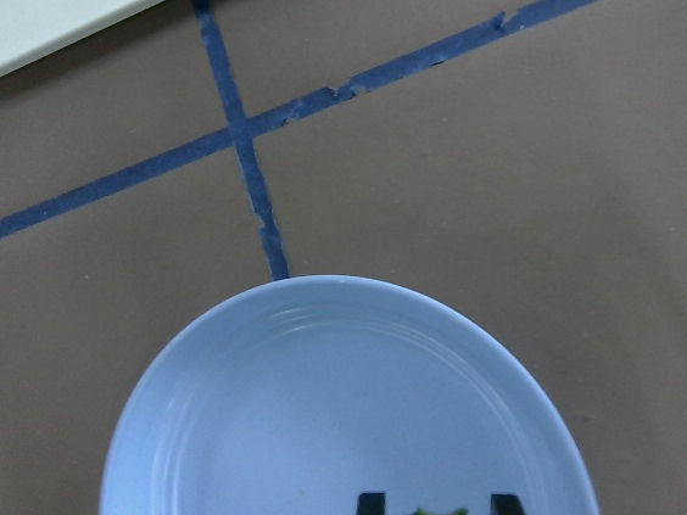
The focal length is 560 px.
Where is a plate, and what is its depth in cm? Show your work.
Pixel: (318, 391)
Endpoints: (130, 396), (546, 396)
Size in pixels = 546 - 130 = 416 px
True size ≈ 17.1 cm
Depth = focal length × true size / size in pixels = 560 × 17.1 / 416 = 23.0 cm
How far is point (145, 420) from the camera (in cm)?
24.5
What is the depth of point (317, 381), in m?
0.246
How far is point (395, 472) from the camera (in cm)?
23.5
